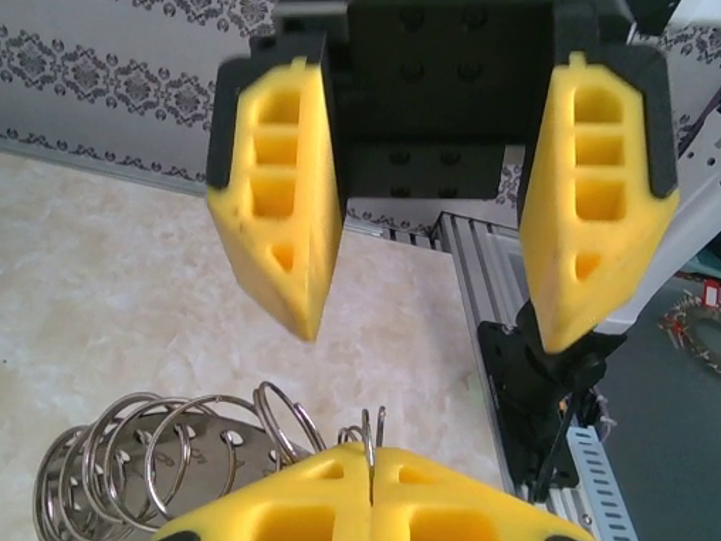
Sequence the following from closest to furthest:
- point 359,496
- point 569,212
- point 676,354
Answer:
point 359,496, point 569,212, point 676,354

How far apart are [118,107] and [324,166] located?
0.658 meters

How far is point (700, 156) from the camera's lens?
1.319 feet

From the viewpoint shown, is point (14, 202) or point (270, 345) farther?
point (14, 202)

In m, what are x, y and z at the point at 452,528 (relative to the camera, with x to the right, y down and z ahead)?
(0.012, 0.034, 0.073)

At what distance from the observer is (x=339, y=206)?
17.4 centimetres

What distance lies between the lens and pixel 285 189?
12.9 cm

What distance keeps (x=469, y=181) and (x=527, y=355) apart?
15.98 inches

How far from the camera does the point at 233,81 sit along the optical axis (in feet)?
0.451

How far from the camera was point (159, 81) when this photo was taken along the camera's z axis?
2.224ft

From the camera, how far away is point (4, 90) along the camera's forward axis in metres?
0.681

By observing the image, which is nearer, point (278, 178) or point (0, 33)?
point (278, 178)

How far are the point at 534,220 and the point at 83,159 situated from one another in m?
0.702

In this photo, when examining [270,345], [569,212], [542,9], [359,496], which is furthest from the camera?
[270,345]

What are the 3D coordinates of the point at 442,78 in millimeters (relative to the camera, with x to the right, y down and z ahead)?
(23, -55, 159)

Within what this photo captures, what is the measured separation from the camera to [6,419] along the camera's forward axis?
42.4 cm

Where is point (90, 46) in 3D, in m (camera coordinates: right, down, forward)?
(-0.314, -0.260, 0.647)

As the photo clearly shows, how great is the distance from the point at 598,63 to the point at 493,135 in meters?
0.045

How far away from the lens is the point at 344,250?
0.690 m

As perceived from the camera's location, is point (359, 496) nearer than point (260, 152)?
Yes

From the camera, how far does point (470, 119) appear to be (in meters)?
0.169

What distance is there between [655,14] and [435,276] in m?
0.494

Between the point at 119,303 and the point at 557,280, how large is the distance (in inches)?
19.66
